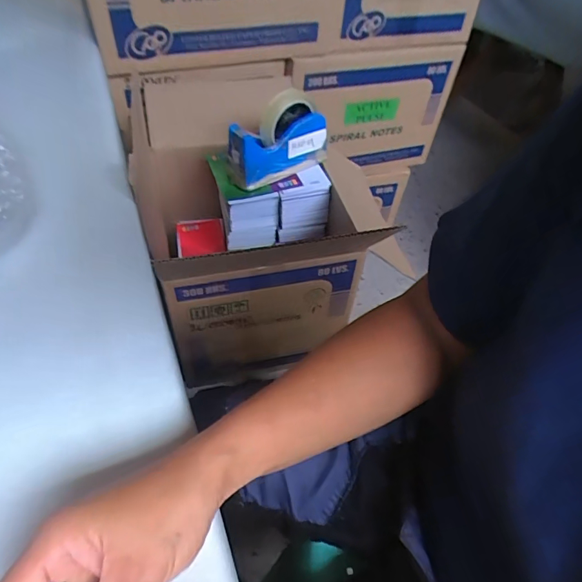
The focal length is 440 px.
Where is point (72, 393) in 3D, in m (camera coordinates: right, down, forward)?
(-0.155, 0.073, 0.314)

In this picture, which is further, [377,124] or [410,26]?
[377,124]

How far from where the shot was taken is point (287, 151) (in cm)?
68.7

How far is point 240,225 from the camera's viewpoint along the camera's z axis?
0.729m

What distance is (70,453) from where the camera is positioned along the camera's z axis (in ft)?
0.949

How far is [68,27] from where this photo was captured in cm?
67.2

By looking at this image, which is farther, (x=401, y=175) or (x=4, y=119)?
(x=401, y=175)

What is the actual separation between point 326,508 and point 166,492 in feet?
0.795

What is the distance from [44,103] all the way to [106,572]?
2.935 feet

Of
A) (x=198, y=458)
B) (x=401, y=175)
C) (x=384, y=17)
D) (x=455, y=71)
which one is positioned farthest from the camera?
(x=401, y=175)

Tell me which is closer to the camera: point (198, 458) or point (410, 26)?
point (198, 458)

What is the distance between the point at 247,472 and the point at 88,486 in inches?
4.13

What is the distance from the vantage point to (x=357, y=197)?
1153mm

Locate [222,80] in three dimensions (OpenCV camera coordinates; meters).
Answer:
(-0.126, -0.390, 0.821)

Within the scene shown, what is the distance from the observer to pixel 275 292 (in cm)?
62.9

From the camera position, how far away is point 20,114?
2.885 feet

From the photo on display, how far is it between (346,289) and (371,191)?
0.565 meters

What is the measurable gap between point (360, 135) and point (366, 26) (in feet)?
0.748

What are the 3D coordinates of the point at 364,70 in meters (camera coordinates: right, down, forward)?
(0.151, -0.455, 0.915)

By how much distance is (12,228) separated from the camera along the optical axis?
37.2 centimetres

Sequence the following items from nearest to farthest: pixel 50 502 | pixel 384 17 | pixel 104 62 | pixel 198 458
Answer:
pixel 198 458
pixel 50 502
pixel 104 62
pixel 384 17

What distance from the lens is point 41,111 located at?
2.840 feet

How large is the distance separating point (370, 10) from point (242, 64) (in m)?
0.261
